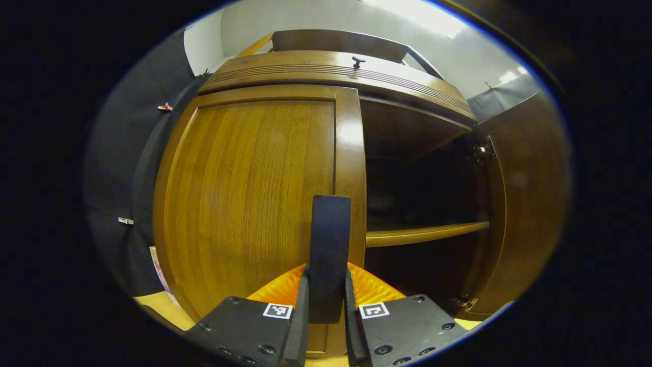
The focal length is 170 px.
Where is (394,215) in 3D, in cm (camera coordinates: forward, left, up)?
(50.6, -23.6, -11.5)

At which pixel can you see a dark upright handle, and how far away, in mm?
(329, 255), 108 mm

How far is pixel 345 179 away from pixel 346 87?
0.15 meters

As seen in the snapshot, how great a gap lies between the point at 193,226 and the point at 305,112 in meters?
0.20

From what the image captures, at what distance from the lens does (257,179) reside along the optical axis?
0.501 ft

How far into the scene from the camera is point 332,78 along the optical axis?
0.621ft

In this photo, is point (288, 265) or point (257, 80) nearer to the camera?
point (288, 265)

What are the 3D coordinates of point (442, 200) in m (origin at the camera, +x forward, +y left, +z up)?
(0.336, -0.305, -0.043)

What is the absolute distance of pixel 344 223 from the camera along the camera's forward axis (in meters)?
0.11

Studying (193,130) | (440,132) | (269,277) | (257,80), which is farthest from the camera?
(440,132)

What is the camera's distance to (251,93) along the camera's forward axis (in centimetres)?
17.8

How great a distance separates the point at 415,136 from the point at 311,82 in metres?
0.26

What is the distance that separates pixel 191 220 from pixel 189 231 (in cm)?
1.5

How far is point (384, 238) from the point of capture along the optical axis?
184 mm

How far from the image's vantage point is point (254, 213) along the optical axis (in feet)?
0.47

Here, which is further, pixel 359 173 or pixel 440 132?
pixel 440 132

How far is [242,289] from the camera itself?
122 mm

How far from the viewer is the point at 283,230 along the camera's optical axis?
5.63 inches
